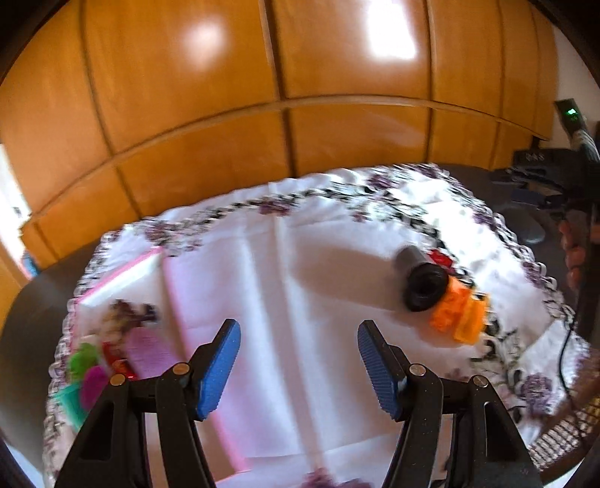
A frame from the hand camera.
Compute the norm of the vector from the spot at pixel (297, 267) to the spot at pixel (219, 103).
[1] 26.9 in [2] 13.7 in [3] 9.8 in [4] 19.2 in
[2]
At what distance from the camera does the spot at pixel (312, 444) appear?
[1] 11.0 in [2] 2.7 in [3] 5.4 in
[3]
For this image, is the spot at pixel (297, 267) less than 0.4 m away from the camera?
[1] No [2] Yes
[2]
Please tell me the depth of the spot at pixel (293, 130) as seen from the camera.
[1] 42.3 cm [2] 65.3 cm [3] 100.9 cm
[1]
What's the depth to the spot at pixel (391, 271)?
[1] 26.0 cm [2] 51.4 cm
[1]
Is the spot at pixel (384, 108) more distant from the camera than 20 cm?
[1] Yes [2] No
[1]
